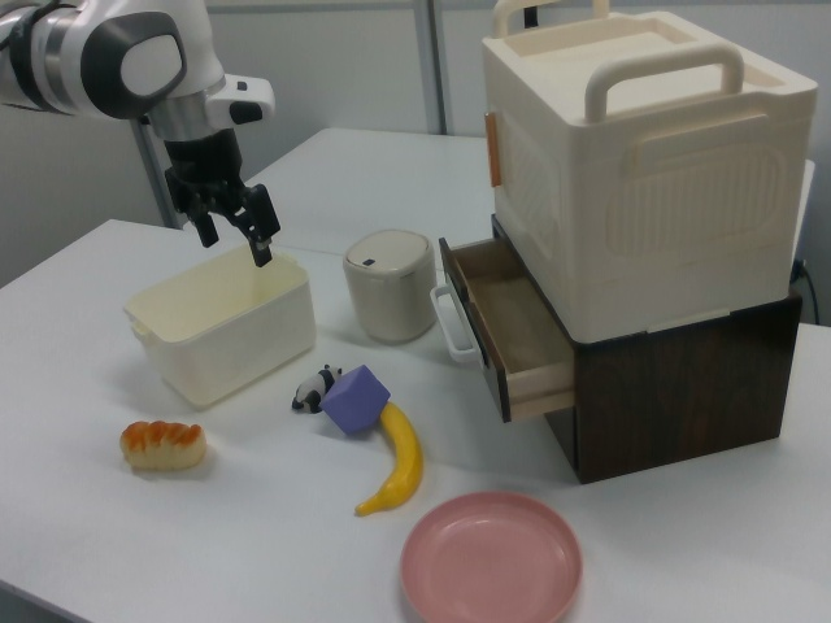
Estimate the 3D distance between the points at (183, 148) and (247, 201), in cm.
8.5
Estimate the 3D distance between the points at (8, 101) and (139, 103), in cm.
13.4
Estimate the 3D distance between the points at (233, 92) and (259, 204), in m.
0.12
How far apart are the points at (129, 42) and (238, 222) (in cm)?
24.4
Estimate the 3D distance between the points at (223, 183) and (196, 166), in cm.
3.9
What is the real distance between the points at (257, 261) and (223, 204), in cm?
7.7
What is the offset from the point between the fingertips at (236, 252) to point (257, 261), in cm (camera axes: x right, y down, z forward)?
3.2, 1.3, -3.7
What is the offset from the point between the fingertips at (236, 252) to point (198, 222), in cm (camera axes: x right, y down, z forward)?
-4.6, -3.6, -0.3
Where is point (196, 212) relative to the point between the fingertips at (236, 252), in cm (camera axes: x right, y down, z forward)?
-3.9, -4.4, -3.3
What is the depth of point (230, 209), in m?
0.88
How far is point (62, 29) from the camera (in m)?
0.69
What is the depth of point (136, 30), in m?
0.69
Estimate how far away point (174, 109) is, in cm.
79.0
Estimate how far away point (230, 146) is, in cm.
84.9
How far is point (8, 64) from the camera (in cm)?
71.4
